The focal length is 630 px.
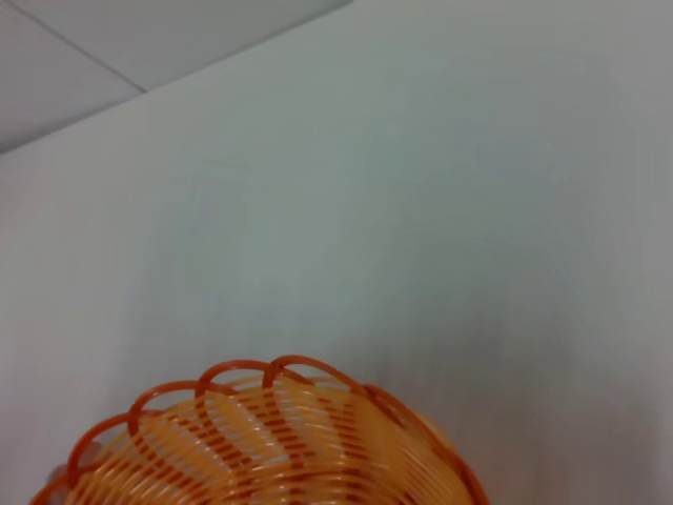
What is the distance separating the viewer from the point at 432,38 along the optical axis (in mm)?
335

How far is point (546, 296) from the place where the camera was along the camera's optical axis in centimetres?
24.4

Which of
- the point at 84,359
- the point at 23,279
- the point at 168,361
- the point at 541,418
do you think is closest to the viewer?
the point at 541,418

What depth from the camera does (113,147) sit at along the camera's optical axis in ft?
1.697

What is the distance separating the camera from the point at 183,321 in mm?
377

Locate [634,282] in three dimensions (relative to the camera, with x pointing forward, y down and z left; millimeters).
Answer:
(225, 10, -102)

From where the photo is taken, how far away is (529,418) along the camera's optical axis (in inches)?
9.11

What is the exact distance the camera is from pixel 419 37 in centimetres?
34.3

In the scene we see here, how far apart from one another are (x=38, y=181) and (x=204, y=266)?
0.287 m

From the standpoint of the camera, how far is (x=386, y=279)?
295mm

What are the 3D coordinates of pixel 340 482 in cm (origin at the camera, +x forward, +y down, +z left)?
(24.5, 8.7, 0.1)

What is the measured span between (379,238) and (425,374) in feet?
0.243

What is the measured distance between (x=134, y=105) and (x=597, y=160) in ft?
1.288

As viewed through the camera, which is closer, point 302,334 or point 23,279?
point 302,334

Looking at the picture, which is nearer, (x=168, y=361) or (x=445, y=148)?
(x=445, y=148)

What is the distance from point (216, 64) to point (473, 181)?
25.8cm

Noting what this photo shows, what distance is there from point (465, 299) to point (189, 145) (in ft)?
0.850

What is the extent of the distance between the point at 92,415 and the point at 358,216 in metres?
0.216

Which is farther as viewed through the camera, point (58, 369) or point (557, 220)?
point (58, 369)

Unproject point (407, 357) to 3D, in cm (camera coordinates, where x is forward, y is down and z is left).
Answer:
(27.2, 4.4, -2.7)

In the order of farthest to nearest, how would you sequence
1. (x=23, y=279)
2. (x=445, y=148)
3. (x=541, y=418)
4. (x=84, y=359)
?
(x=23, y=279) → (x=84, y=359) → (x=445, y=148) → (x=541, y=418)

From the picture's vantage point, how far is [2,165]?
2.159 feet

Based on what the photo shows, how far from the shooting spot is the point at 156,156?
470mm
